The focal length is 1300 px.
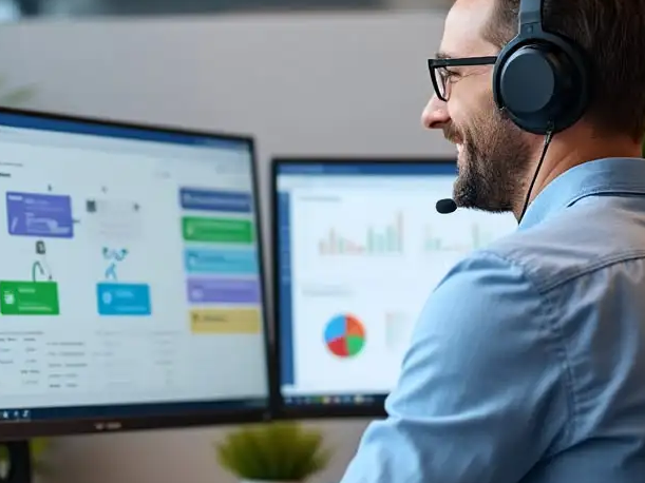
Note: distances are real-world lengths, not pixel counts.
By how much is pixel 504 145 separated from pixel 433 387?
12.9 inches

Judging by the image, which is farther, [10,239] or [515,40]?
[10,239]

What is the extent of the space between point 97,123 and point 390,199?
45 centimetres

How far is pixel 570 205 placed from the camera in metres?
1.12

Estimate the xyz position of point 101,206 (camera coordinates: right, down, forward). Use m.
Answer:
(-0.28, -0.04, 1.62)

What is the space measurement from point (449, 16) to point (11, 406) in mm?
664

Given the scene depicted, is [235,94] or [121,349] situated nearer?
[121,349]

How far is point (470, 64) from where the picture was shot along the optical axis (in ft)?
3.98

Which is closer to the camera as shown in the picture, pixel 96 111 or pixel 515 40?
pixel 515 40

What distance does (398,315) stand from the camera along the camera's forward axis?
184cm

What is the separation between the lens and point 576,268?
0.98 meters

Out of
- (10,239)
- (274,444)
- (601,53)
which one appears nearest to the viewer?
(601,53)

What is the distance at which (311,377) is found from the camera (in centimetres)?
182

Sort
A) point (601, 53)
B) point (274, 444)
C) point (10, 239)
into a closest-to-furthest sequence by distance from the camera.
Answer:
point (601, 53) → point (10, 239) → point (274, 444)

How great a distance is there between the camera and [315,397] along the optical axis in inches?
71.5

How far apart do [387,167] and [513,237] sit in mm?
855

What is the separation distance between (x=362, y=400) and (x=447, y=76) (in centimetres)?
69

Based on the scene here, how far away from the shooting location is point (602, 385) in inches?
37.8

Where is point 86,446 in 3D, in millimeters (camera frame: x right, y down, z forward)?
(-361, 313, 1970)

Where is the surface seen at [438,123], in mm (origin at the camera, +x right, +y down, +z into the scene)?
(120, -122, 1348)

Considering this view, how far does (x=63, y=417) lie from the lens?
5.03 ft

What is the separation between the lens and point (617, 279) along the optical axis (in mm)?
988

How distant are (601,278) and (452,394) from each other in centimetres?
15
